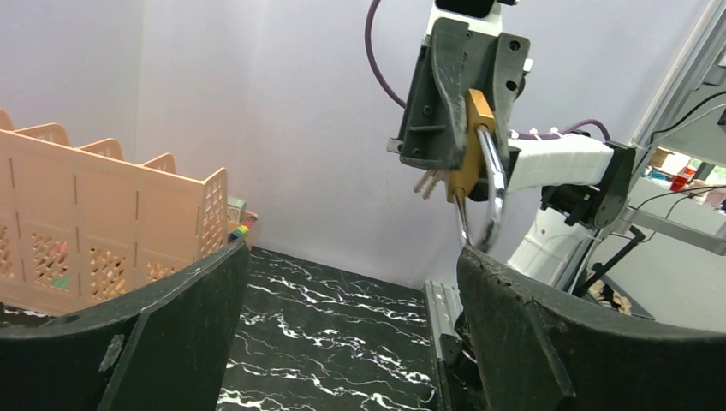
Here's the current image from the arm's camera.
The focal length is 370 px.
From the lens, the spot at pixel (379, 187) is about 0.83 m away.
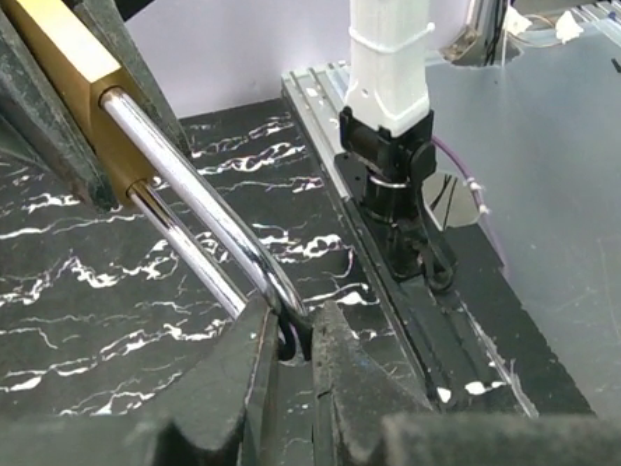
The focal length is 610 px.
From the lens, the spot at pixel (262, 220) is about 0.68 m away.
